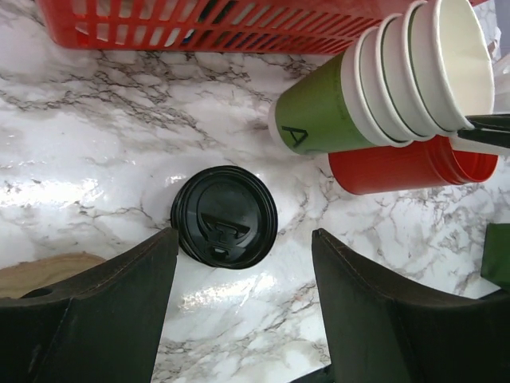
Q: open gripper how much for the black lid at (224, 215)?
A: 9.8 centimetres
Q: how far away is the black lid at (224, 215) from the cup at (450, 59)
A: 21.3 centimetres
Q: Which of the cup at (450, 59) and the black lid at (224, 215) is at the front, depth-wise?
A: the cup
